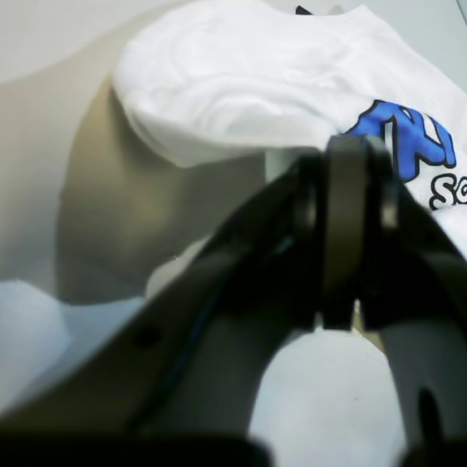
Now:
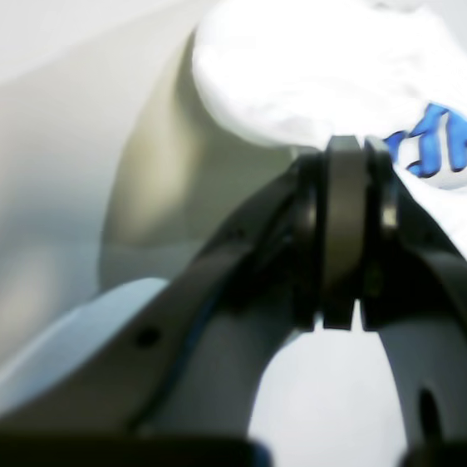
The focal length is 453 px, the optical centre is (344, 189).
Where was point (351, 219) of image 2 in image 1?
moved
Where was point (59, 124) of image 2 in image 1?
out of view
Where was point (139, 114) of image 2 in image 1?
[52, 162]
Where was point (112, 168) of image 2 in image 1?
[26, 217]
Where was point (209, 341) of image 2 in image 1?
on the gripper
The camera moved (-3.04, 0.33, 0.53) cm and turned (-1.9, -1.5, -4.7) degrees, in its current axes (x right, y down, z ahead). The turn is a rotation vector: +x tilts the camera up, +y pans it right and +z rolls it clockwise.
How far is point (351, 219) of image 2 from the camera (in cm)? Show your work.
In image 1: it moved, so can't triangulate
Depth ≈ 9.7 cm
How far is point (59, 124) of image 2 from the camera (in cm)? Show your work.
In image 1: out of view, so can't triangulate
Depth ≈ 15.9 cm
